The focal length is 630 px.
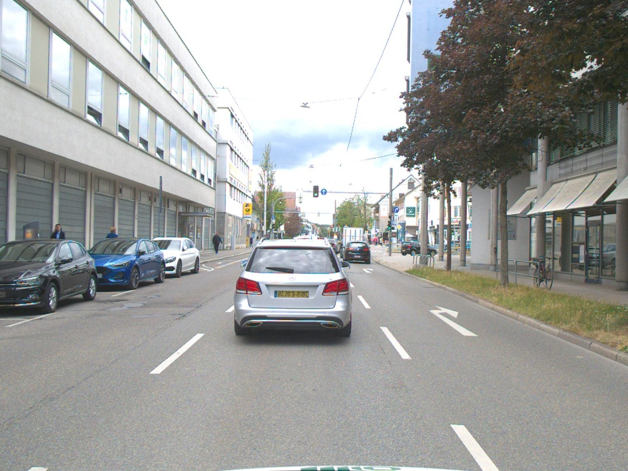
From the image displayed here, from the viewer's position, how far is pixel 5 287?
12110 millimetres

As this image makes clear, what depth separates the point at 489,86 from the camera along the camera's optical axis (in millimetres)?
18099

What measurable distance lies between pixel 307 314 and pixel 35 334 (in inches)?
179

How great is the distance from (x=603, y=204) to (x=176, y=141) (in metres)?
26.0

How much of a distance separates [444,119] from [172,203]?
2658 cm

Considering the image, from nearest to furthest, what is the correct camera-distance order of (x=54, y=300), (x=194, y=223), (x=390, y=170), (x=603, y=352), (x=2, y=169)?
(x=603, y=352) → (x=54, y=300) → (x=2, y=169) → (x=194, y=223) → (x=390, y=170)

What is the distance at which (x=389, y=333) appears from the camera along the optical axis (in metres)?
10.3

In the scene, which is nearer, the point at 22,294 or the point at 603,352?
the point at 603,352

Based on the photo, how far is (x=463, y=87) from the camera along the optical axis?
18.3 meters

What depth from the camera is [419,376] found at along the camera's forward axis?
7151 mm

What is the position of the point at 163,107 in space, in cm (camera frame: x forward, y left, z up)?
(3554, 844, 685)

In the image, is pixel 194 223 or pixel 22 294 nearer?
pixel 22 294

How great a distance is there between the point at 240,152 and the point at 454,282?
5299cm

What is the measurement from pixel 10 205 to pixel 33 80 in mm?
3782

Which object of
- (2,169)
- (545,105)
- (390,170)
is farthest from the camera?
(390,170)

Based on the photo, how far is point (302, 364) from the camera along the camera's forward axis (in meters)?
8.21

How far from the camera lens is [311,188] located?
58.1 metres

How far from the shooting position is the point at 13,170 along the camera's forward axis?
20.2 m

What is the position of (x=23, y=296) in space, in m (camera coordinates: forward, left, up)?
(12.22, 5.59, -1.12)

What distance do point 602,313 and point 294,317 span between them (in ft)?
21.6

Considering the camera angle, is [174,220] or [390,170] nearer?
[174,220]

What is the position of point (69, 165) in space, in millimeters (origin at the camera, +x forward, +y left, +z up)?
(24003, 9246, 2523)

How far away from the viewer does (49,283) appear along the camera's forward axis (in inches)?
507
